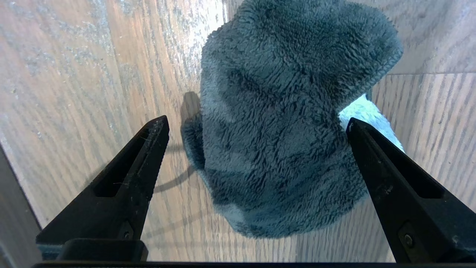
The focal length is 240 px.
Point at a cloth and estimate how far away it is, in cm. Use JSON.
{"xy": [283, 123], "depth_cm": 12.3}
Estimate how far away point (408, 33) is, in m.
0.14
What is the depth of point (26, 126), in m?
0.19
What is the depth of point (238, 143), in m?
0.13
